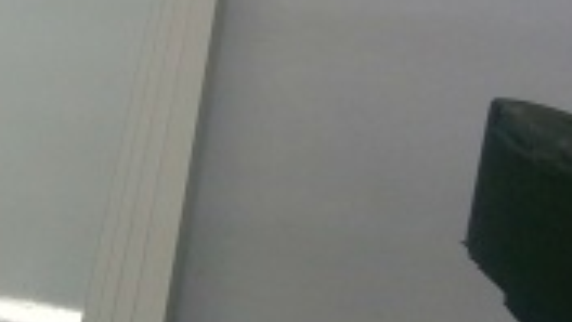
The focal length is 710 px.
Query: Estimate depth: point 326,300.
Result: 153 millimetres
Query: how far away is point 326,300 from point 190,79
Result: 60 millimetres
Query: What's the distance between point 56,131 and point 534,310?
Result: 115 millimetres
